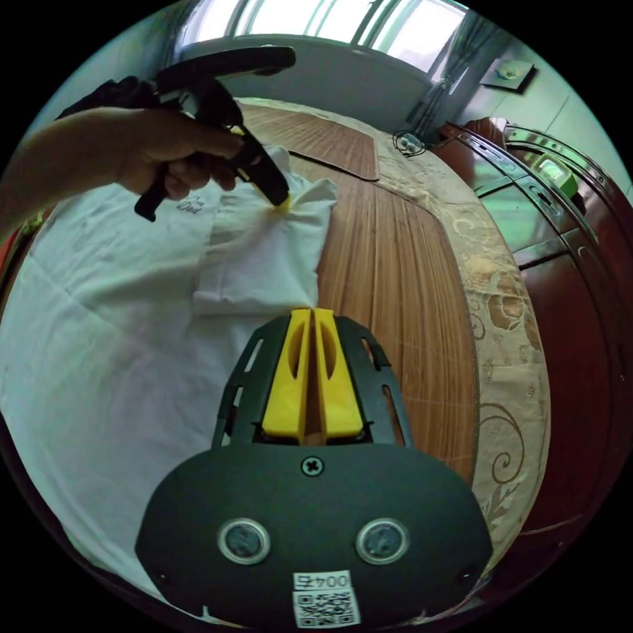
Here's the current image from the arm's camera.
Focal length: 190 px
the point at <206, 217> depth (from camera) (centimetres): 19
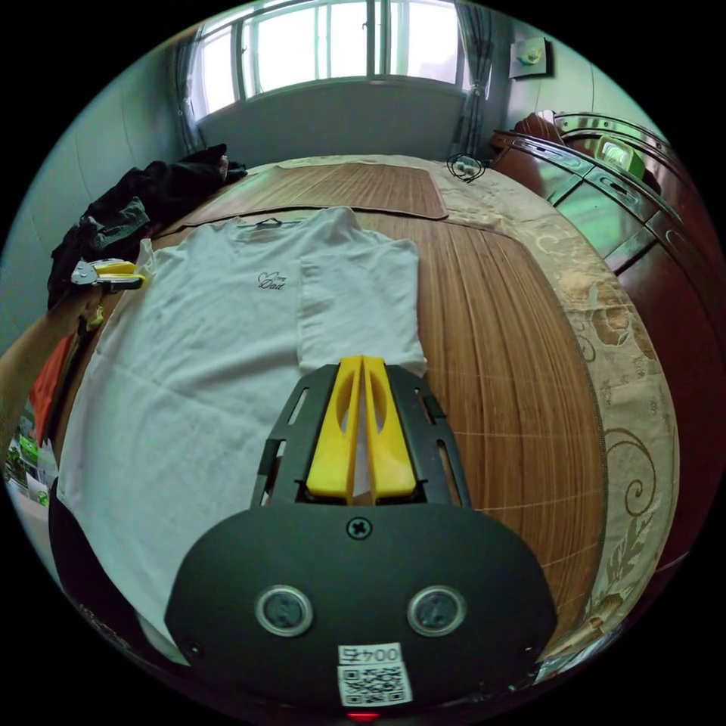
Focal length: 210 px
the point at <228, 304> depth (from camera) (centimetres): 25
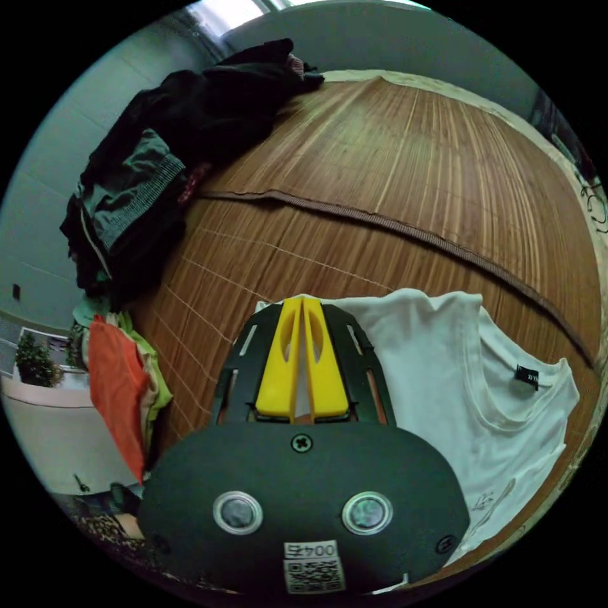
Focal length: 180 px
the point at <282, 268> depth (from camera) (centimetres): 21
